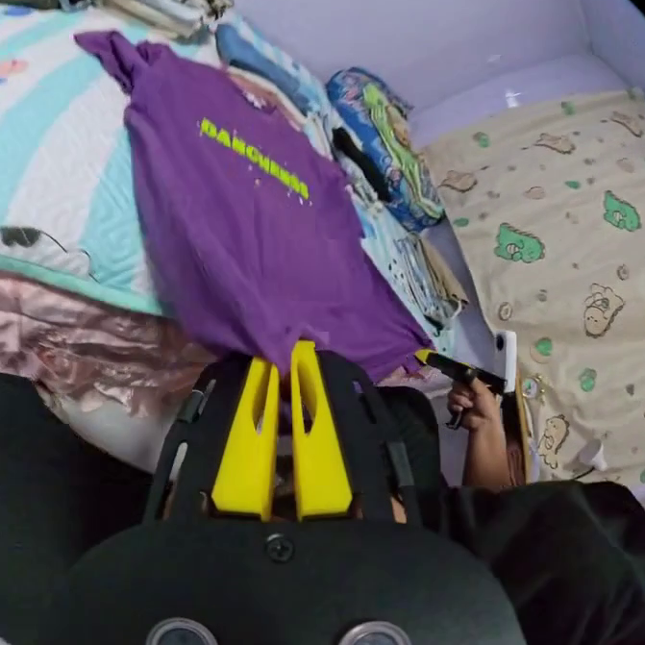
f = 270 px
Would you say point x=236, y=104 or point x=447, y=157 is farther from the camera?
point x=447, y=157
What distance is there between point x=317, y=231 and point x=236, y=104? (Unit: inches) Just the number.
16.4
Point x=317, y=231 and point x=486, y=303: which one is nearer to the camera?
point x=317, y=231
What is the distance between the camera and point x=126, y=441? (Unit: inches) Just the number.
24.7
Which of point x=477, y=139 and point x=322, y=214 is the camera farther from?
point x=477, y=139
